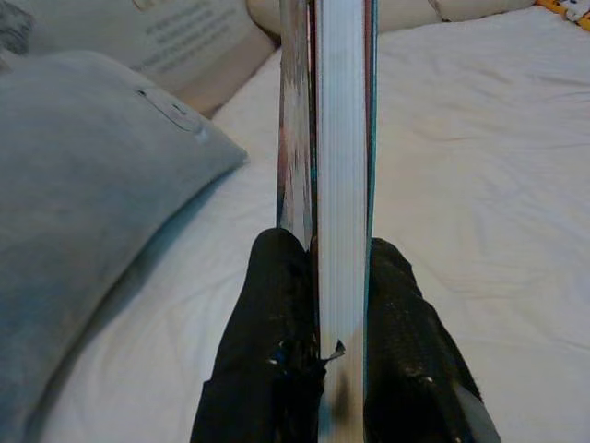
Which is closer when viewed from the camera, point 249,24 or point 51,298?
point 51,298

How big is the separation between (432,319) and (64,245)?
31.0cm

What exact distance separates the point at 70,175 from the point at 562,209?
0.469 meters

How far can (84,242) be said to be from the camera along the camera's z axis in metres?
0.310

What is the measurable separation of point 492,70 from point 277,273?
0.774 metres

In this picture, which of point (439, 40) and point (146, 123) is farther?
point (439, 40)

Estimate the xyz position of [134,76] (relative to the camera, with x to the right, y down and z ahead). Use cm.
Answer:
(-19.2, -16.9, 44.2)

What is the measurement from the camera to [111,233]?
333 mm

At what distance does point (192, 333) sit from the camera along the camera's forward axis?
0.324 metres

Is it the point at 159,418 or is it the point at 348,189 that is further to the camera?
the point at 159,418

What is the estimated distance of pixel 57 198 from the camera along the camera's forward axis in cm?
30.1

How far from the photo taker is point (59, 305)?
29.0 cm

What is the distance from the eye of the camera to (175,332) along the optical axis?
328 millimetres

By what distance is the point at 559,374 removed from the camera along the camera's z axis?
0.832ft

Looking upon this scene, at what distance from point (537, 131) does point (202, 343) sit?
1.653 ft

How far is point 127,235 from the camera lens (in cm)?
34.9

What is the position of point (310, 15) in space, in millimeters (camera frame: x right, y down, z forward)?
(3, -36, 67)

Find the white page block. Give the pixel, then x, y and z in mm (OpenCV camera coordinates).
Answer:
(342, 139), at (8, -14, 67)
